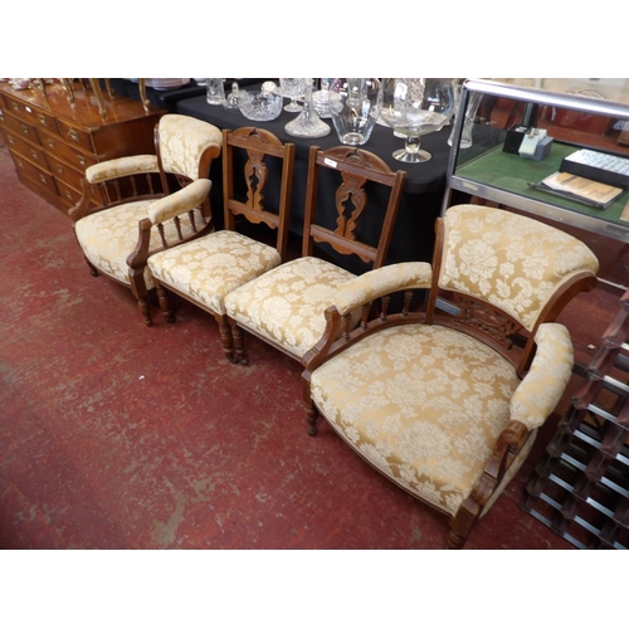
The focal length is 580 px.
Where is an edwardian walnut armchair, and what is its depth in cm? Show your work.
Position in the image: (453, 359)
Opposite edges: (383, 472), (541, 223)
Size in pixels = sqrt((541 - 383)**2 + (472 - 223)**2) = 295 px
Actual size ~ 78.9 cm
Distance from the camera = focal length * actual size / size in pixels = 580 * 78.9 / 295 = 155.1 cm
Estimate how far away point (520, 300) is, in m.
1.56
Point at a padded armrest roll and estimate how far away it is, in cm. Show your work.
Position in the image: (544, 376)
Opposite edges: (526, 425), (562, 326)
Size in pixels = sqrt((562 - 526)**2 + (425 - 326)**2) = 105 px
Actual size ~ 24.8 cm
Distance from the camera = focal length * actual size / size in pixels = 580 * 24.8 / 105 = 137.0 cm
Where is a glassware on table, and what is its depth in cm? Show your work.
Position in the image: (417, 111)
Opposite edges: (403, 161), (425, 78)
Size in pixels = sqrt((425 - 403)**2 + (161 - 78)**2) = 86 px
Actual size ~ 29.1 cm
Distance from the camera = focal length * actual size / size in pixels = 580 * 29.1 / 86 = 196.3 cm
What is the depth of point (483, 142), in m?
1.80
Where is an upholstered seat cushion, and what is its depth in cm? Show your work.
Position in the image: (419, 406)
Opposite edges: (321, 366), (495, 439)
Size in pixels = sqrt((495 - 321)**2 + (439 - 366)**2) = 189 px
Actual size ~ 49.6 cm
Distance from the camera = focal length * actual size / size in pixels = 580 * 49.6 / 189 = 152.2 cm
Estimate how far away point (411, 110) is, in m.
1.96
